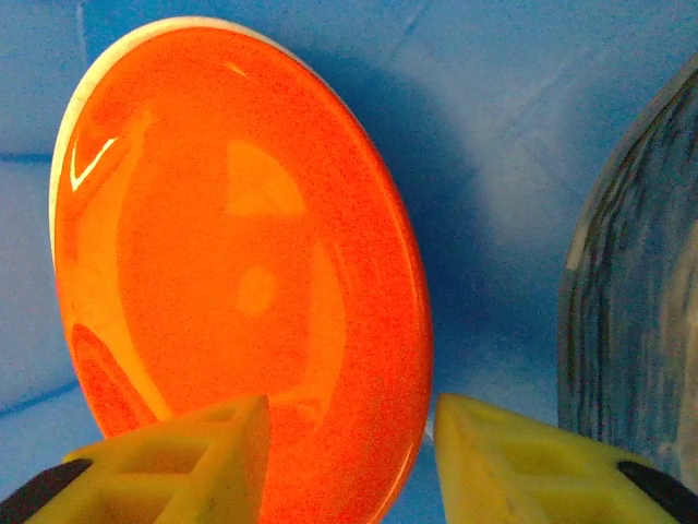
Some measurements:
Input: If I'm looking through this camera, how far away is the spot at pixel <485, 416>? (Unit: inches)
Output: It's about 3.1 inches away.
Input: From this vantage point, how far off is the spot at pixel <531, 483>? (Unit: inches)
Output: Approximately 2.3 inches.
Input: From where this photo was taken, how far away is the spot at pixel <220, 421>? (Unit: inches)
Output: Roughly 3.0 inches.
